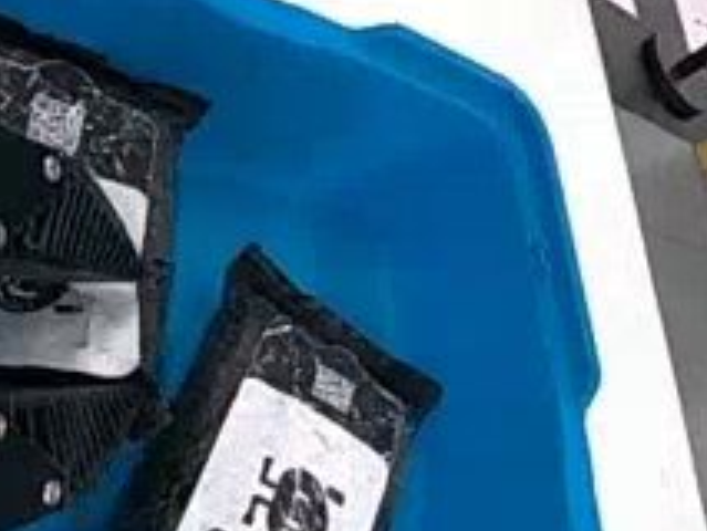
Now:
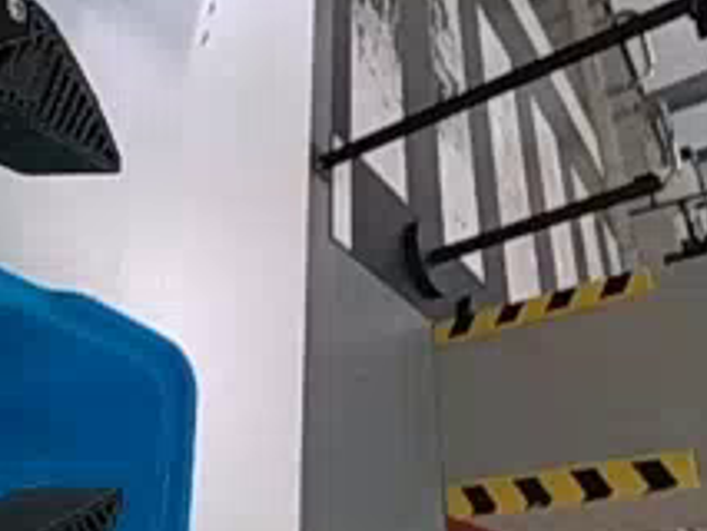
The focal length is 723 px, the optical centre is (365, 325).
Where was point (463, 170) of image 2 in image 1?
out of view
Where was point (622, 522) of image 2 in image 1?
out of view
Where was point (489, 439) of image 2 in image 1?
out of view
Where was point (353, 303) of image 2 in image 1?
hidden
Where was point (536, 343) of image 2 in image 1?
out of view
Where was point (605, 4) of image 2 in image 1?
out of view
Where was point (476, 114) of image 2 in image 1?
out of view
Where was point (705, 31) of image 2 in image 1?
out of view
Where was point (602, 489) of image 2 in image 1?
out of view
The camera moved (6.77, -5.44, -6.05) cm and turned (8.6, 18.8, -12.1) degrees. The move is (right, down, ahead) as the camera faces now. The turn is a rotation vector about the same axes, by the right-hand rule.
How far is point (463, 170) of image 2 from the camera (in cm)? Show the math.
In image 1: out of view, so can't triangulate
Depth ≈ 353.5 cm
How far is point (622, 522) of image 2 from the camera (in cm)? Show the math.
In image 1: out of view, so can't triangulate
Depth ≈ 245.6 cm
